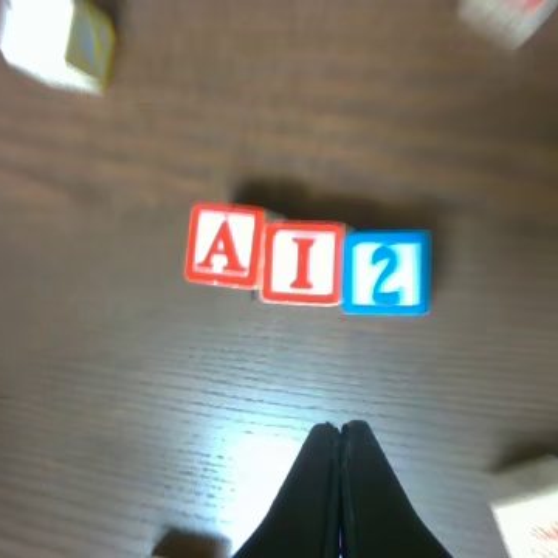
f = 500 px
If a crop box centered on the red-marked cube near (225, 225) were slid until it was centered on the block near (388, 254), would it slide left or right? right
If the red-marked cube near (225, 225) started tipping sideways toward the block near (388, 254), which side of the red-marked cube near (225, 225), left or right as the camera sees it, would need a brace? right
